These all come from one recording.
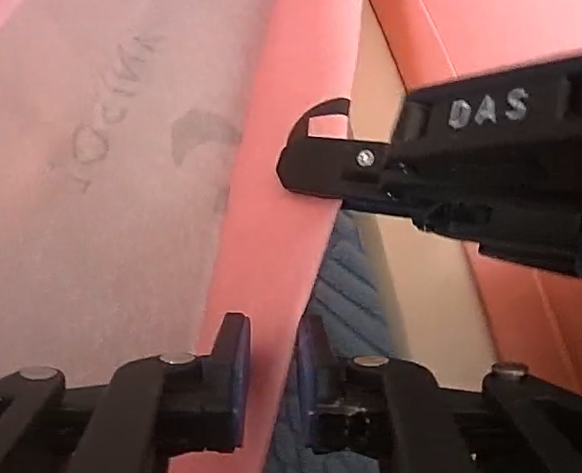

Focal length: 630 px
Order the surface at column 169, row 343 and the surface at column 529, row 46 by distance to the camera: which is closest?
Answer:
The surface at column 169, row 343, I think.
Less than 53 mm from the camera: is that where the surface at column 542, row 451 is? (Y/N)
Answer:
N.
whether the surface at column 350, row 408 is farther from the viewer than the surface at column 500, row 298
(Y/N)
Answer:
N.
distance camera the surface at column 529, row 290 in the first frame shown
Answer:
Close to 265 mm.
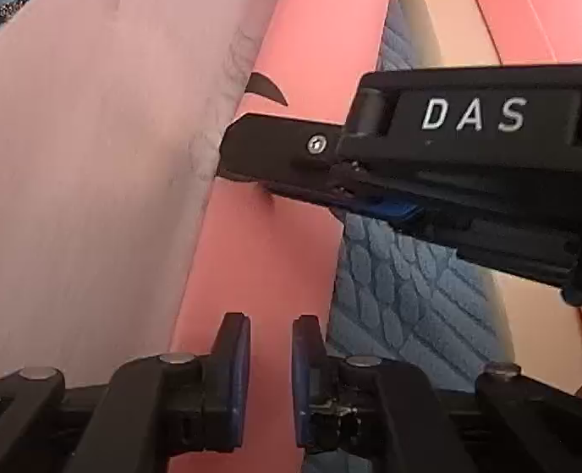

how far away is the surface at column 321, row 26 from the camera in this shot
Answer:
Close to 210 mm.
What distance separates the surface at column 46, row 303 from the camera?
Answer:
155 mm or so.
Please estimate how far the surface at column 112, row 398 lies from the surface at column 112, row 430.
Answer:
10 mm or so.
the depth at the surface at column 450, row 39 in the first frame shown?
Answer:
Its depth is about 305 mm.
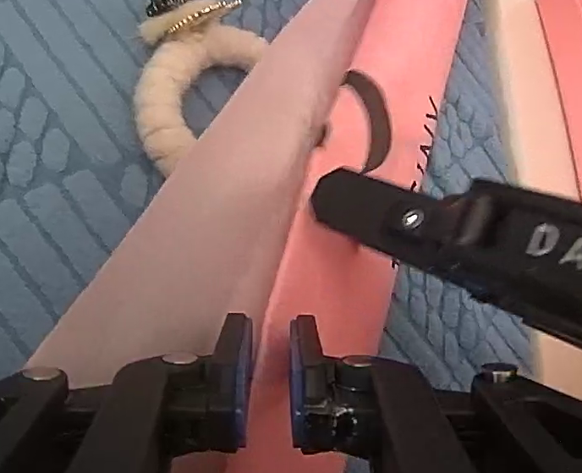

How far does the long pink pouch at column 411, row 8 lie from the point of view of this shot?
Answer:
215 mm or so.
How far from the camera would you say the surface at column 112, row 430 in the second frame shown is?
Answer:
About 80 mm from the camera.
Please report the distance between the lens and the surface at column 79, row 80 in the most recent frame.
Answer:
193 mm from the camera.
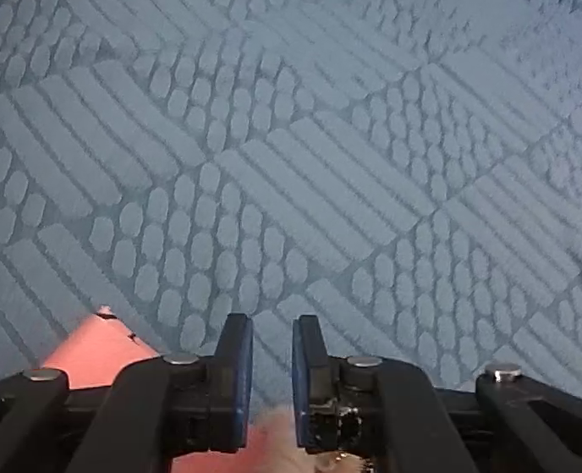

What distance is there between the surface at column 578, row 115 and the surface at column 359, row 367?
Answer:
Roughly 282 mm.
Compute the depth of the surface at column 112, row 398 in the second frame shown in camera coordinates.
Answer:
It's 90 mm away.
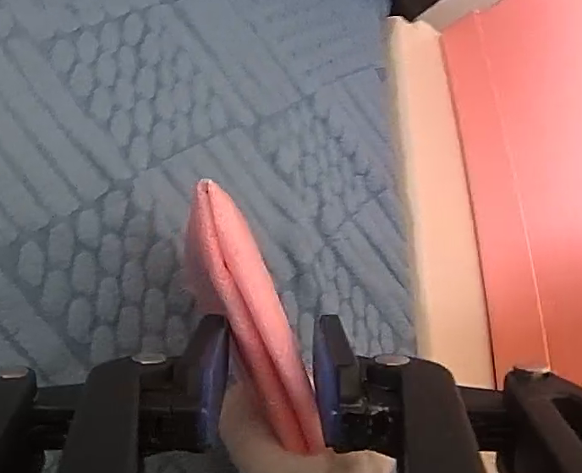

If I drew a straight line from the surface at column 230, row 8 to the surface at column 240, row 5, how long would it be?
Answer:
Close to 9 mm.
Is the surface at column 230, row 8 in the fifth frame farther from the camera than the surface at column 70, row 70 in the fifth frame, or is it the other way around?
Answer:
The surface at column 230, row 8 in the fifth frame lies farther out.
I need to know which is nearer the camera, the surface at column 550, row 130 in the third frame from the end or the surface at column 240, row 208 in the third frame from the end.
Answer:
Looks like the surface at column 240, row 208 in the third frame from the end.
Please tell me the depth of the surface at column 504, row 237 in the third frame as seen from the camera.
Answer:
Roughly 122 mm from the viewpoint.
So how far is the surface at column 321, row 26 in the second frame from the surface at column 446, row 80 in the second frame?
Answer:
Roughly 112 mm in a straight line.
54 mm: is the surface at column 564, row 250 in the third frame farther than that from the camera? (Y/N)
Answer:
Y.
